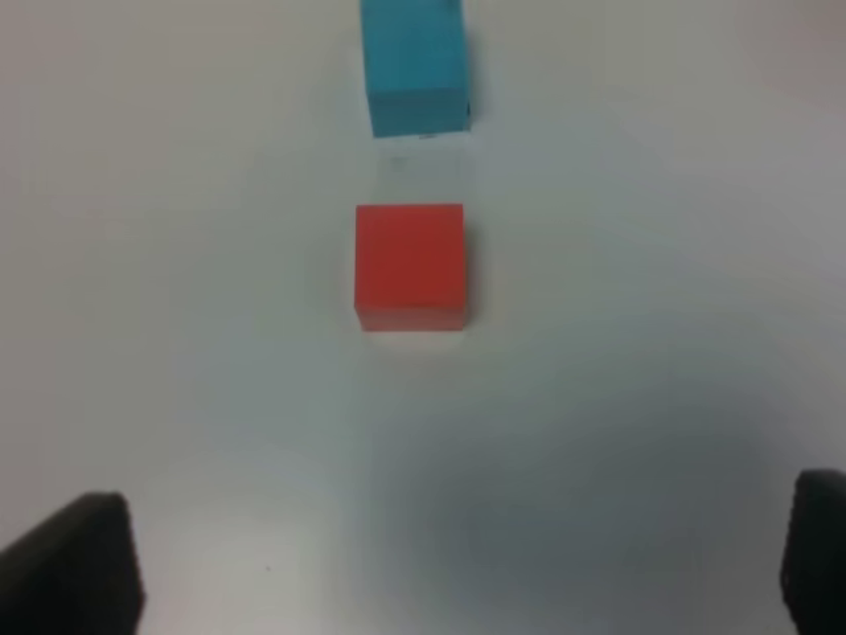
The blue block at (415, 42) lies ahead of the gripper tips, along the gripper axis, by 23.4 cm.
